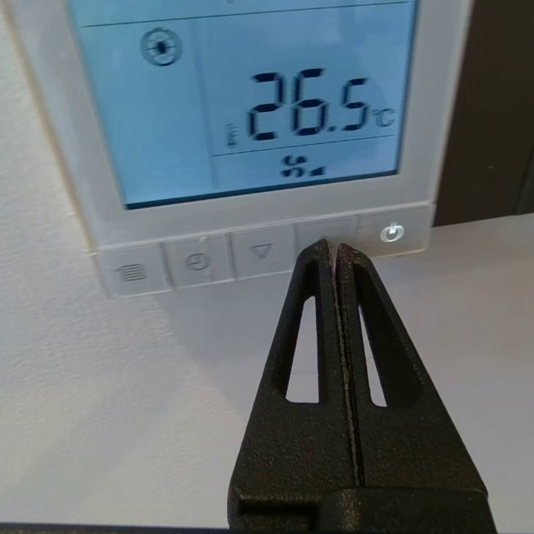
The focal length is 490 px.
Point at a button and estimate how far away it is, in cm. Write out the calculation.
Location: (265, 254)
Endpoints: (234, 256), (294, 247)
Size in pixels = √((294 - 234)² + (256 - 247)²) = 61 px
True size ≈ 1.6 cm
Depth = focal length · true size / size in pixels = 490 · 1.6 / 61 = 12.9 cm
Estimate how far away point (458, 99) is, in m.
0.120
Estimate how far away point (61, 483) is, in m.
0.187
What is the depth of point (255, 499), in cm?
6.9
